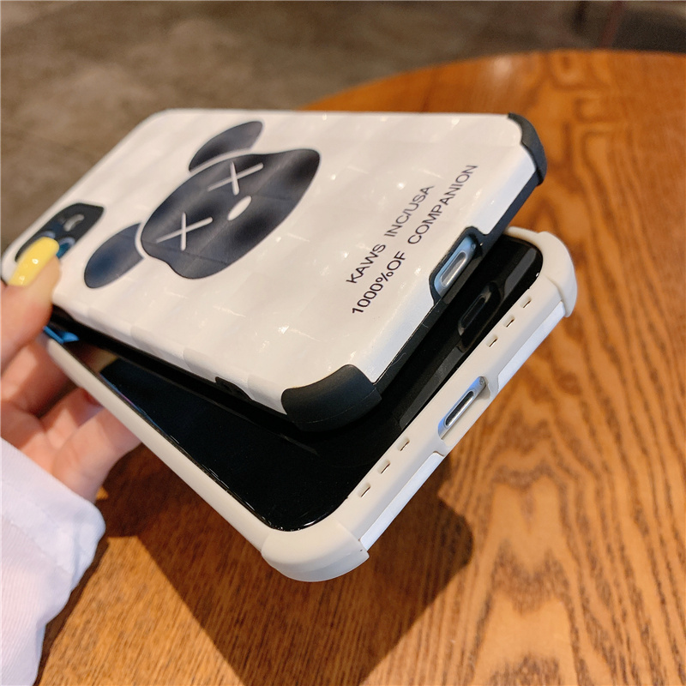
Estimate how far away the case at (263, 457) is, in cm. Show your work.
Edge pixels: (66, 375), (570, 258)
Real size ≈ 13.2 cm
Size in the image = sqrt((570 - 66)^2 + (375 - 258)^2) = 517 px
Focal length ≈ 690 px
Depth = focal length * real size / size in the image = 690 * 13.2 / 517 = 17.6 cm
